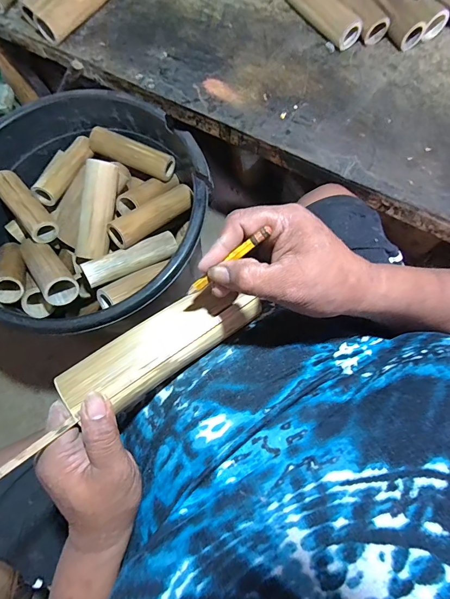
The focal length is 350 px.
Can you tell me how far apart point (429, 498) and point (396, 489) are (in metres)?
0.016

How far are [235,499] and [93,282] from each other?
0.489 meters

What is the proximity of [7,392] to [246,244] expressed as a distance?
1189mm

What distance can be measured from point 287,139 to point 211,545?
63.8cm

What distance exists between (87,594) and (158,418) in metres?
0.132

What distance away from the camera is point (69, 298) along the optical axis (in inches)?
25.09

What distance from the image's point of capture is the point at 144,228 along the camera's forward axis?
2.098ft

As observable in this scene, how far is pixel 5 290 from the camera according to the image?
634 mm

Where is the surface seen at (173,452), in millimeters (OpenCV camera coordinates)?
(-42, 124, 284)

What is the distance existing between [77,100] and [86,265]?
0.351 metres

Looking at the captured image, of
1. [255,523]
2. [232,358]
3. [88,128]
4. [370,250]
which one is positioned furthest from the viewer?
[88,128]

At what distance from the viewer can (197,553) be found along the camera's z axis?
21.8 cm

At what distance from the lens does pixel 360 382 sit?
0.904 feet

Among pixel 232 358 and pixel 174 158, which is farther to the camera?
pixel 174 158

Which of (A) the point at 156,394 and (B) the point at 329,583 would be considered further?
(A) the point at 156,394

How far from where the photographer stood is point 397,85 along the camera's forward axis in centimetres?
69.2

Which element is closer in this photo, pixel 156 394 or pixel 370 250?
pixel 156 394

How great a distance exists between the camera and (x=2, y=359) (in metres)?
1.072

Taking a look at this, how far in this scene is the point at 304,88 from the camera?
687mm

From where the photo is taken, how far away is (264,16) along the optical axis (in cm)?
75.1

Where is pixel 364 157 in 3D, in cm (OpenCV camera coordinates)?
(25.2, -25.8, 63.6)

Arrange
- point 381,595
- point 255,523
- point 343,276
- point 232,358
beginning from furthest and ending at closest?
point 232,358, point 343,276, point 255,523, point 381,595

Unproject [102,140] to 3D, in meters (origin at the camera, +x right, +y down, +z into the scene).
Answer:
(-0.257, -0.335, 0.737)
